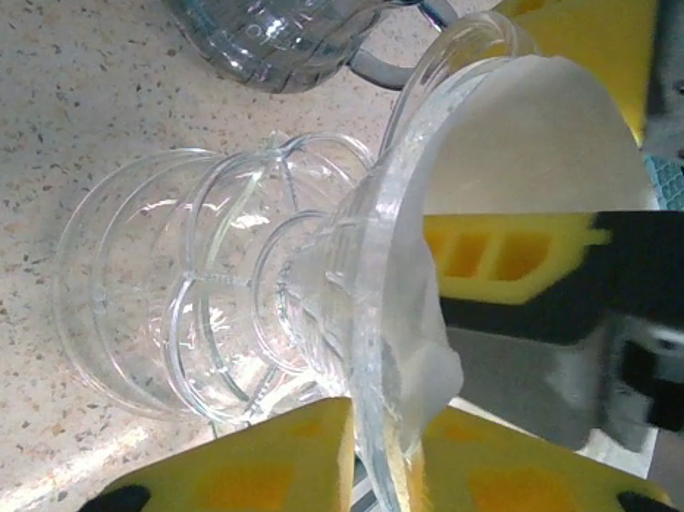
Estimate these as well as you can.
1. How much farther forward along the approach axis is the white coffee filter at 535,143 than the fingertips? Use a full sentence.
The approach-axis offset between the TCP and the white coffee filter at 535,143 is 6 centimeters.
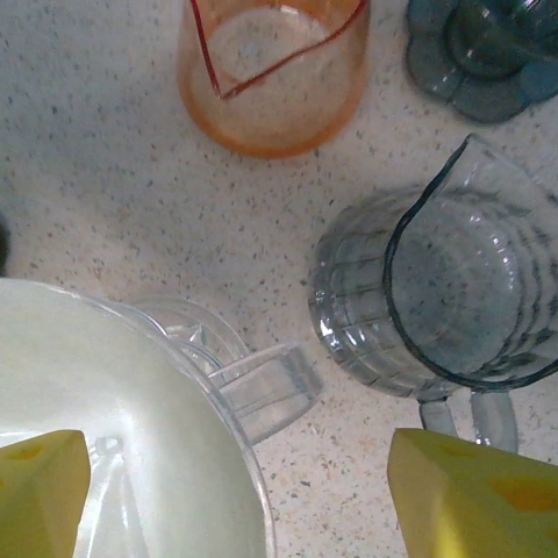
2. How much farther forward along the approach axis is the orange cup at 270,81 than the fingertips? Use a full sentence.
The approach-axis offset between the TCP and the orange cup at 270,81 is 22 centimeters.
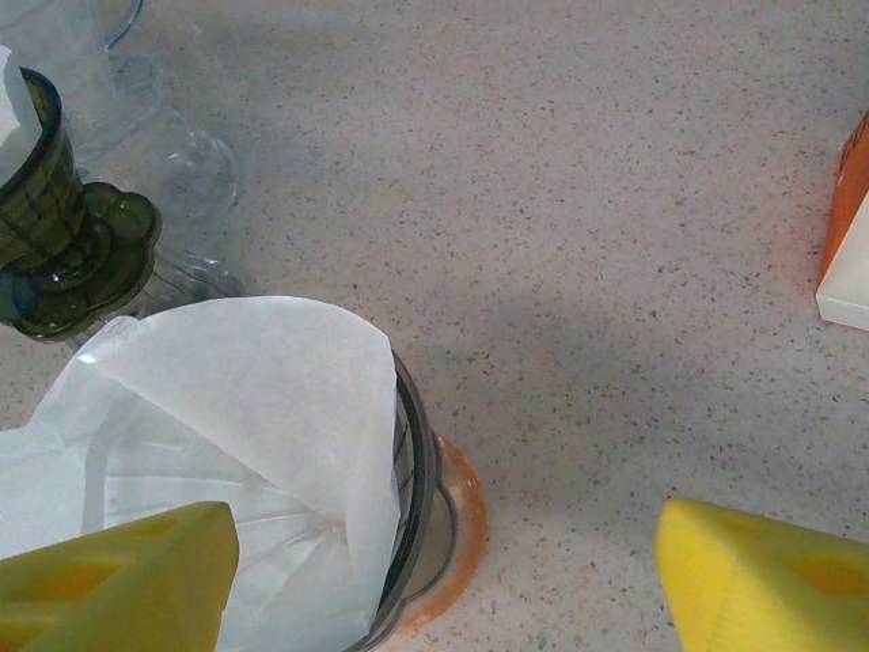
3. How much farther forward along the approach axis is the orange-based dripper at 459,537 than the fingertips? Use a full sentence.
The approach-axis offset between the TCP and the orange-based dripper at 459,537 is 13 centimeters.
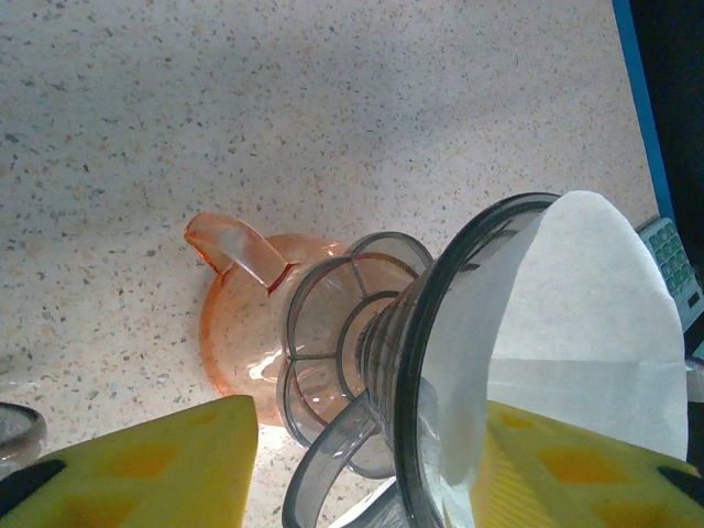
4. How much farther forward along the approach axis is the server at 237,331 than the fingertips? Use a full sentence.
The approach-axis offset between the TCP and the server at 237,331 is 12 centimeters.
